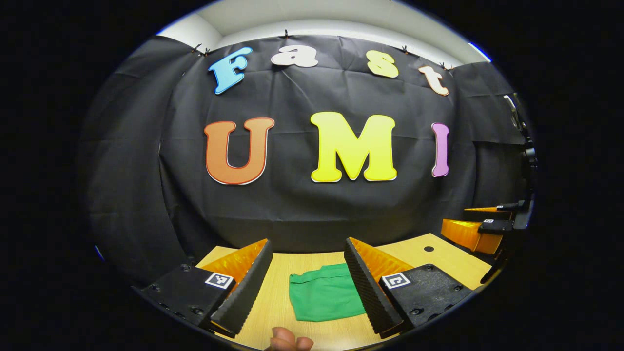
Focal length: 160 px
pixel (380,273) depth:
7.4 cm.
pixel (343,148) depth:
56.6 cm.
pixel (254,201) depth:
56.9 cm.
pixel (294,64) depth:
59.8 cm.
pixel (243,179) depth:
56.7 cm.
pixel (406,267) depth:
7.4 cm.
